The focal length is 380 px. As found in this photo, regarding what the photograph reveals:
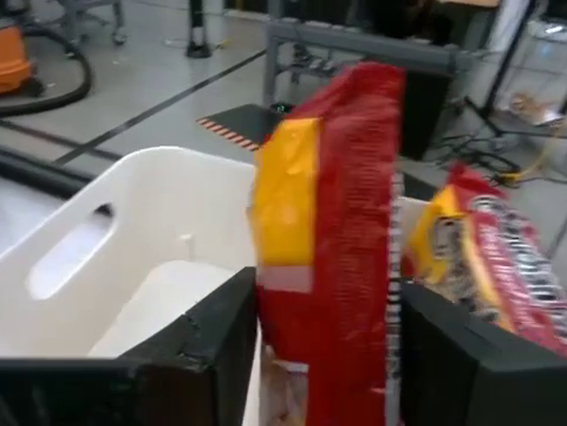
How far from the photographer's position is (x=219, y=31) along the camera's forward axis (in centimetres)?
400.7

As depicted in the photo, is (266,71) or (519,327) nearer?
(519,327)

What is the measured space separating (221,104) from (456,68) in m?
1.446

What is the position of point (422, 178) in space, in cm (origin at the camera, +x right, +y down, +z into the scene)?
(73.8, -18.5, 205.0)

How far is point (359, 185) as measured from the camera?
0.248 ft

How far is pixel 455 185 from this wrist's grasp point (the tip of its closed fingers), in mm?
99

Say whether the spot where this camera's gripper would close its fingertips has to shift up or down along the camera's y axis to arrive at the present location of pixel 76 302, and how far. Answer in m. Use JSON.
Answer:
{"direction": "down", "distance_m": 0.022}

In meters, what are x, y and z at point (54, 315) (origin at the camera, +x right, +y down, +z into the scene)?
(-0.099, 0.044, 0.162)

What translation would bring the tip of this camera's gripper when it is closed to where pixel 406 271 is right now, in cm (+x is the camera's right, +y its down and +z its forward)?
(5.1, 0.9, 7.6)

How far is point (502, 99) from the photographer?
260.0cm

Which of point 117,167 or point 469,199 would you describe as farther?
point 117,167

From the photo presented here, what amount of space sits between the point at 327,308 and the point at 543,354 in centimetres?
3.7

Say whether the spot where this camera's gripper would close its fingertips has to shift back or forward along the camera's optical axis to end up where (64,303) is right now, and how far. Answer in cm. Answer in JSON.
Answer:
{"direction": "forward", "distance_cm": 5.6}

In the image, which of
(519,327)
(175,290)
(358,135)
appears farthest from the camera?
(175,290)

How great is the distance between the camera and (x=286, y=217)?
0.081m

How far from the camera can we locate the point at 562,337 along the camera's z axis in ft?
0.347

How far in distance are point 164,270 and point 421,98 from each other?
2052 mm

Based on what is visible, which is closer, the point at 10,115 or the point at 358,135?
the point at 358,135

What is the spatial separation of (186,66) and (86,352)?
326.0 centimetres

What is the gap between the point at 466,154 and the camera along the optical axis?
2279mm

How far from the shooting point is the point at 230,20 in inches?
172.78

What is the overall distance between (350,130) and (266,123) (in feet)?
7.879

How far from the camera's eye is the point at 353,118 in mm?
77

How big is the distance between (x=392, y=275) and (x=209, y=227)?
17.2cm

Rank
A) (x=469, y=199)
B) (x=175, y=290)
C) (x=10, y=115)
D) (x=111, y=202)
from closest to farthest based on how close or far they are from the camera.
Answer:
(x=469, y=199) < (x=111, y=202) < (x=175, y=290) < (x=10, y=115)

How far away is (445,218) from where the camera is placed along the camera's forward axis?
16.4 cm

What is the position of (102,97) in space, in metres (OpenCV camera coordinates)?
(-1.201, -0.762, 2.489)
